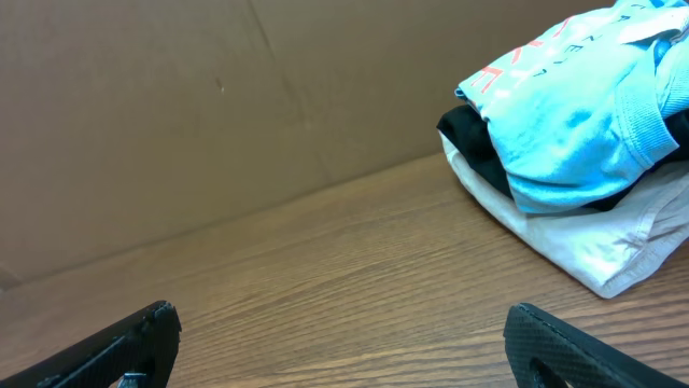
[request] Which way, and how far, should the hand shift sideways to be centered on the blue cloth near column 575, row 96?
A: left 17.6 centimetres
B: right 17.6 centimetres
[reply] B
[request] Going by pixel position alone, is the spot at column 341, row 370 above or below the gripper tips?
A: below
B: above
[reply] A
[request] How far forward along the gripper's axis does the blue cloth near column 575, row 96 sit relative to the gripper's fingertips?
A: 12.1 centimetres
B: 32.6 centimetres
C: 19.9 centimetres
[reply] C
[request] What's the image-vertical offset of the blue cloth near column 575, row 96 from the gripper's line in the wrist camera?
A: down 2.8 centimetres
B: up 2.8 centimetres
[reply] B
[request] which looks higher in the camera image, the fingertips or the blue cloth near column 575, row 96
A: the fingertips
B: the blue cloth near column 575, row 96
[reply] B
